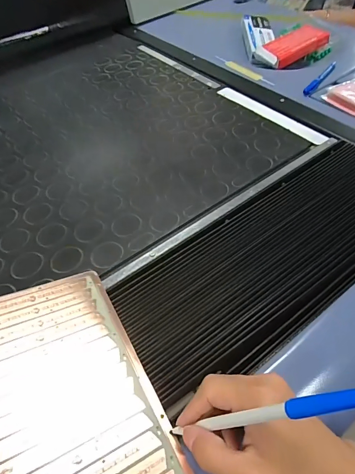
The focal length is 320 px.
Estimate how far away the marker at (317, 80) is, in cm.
61.8
